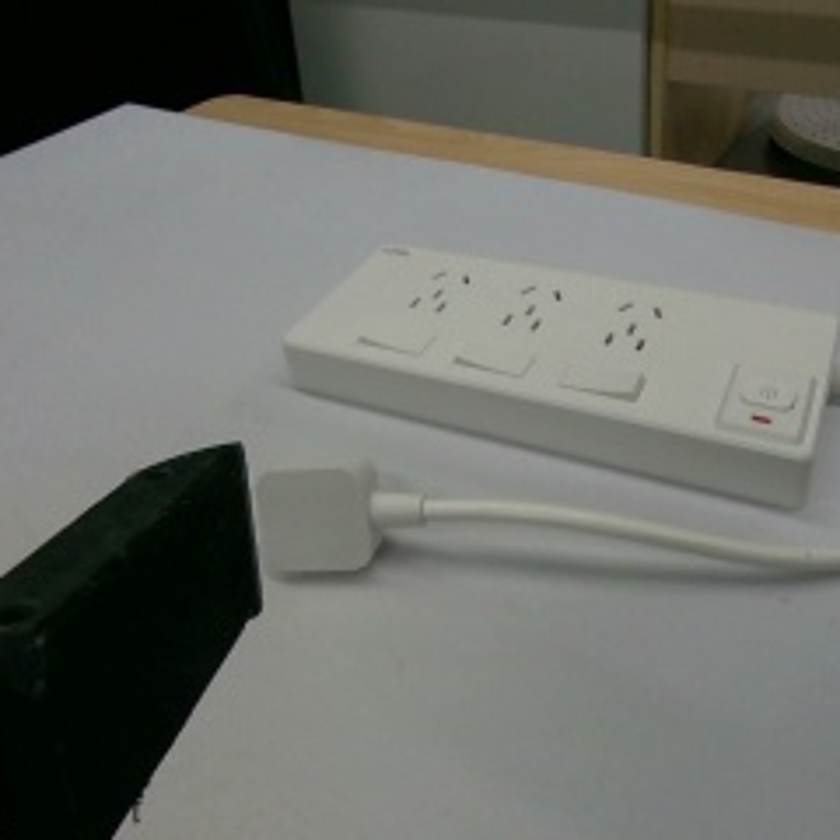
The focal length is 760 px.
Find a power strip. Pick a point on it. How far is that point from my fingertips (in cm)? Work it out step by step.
Where the fingertips would meet: at (594, 463), depth ≈ 11.2 cm
Power strip: at (656, 379), depth ≈ 27.8 cm
Ahead = object depth − fingertip depth = 27.8 − 11.2 = 16.6 cm
Right of the fingertips ≈ 3.6 cm
Down from the fingertips ≈ -2.1 cm
Straight-line distance = √(ahead² + right² + down²) = √(16.6² + 3.6² + (-2.1)²) = 17.1 cm
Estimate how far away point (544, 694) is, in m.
0.215
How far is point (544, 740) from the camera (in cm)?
20.5
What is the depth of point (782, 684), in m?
0.212
